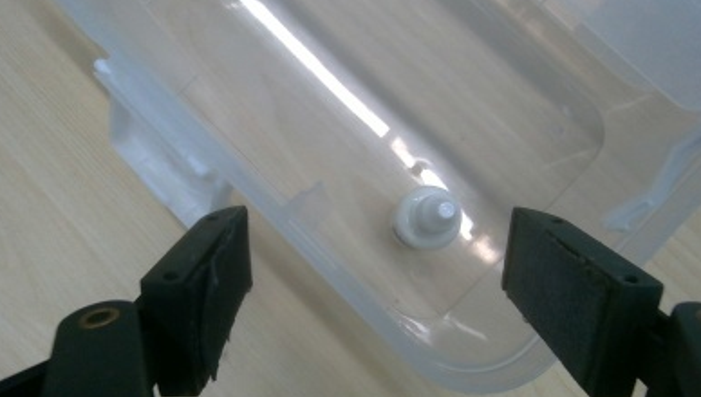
[request] From the camera, how far is pixel (280, 184)?
[reply] approximately 24.1 cm
[request] Taking depth into account, what's the distance between pixel (602, 118) and the small white knob located at (427, 219)?
[reply] approximately 16.1 cm
[request] If you measured straight from pixel (447, 22) to pixel (694, 46) with a ruler, what would you get?
[reply] approximately 15.5 cm
[request] How far does the camera sit from the small white knob located at (427, 219)?
[reply] approximately 16.2 cm
[request] In this photo, does pixel (46, 266) lie less than 42 cm from the point the shot was taken from?
[reply] yes
